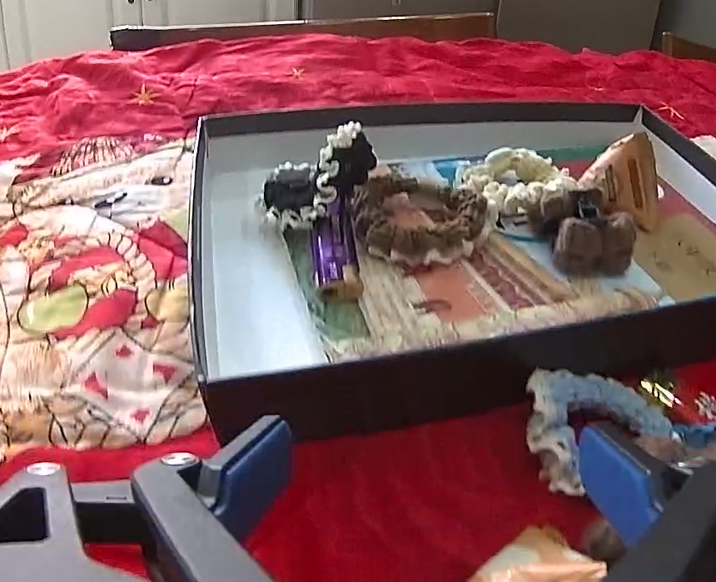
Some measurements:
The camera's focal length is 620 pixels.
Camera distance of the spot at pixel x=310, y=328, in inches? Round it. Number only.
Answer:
11
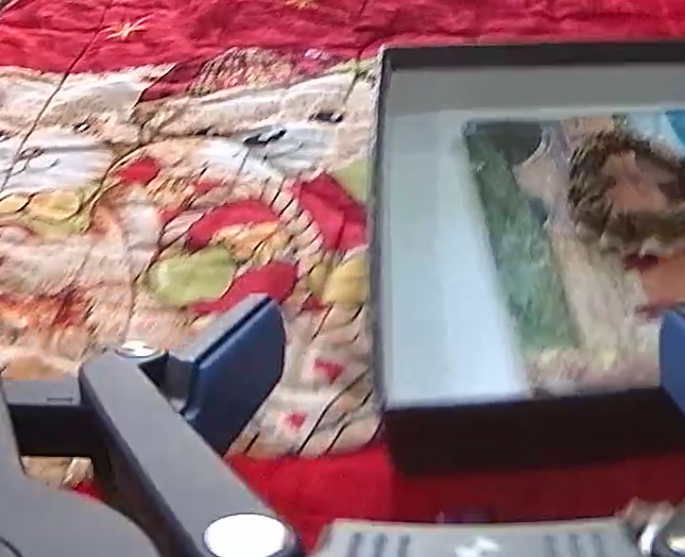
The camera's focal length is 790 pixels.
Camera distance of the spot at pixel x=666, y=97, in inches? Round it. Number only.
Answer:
15
